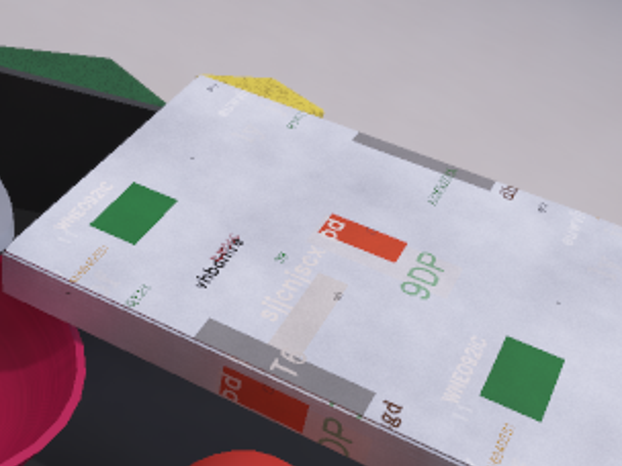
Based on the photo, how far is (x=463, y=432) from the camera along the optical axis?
32.7 cm

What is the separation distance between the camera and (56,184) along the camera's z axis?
1.746 ft

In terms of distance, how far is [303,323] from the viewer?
1.153 feet

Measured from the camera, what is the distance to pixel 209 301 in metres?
0.352

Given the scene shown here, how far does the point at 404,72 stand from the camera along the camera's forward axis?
1.220m

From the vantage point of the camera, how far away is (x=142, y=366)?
448 millimetres

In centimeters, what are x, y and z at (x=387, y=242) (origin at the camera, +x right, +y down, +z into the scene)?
(2.8, 0.4, 39.4)

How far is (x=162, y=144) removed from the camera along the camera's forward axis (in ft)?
1.375

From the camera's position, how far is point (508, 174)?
0.993 metres

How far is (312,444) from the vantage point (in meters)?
0.451
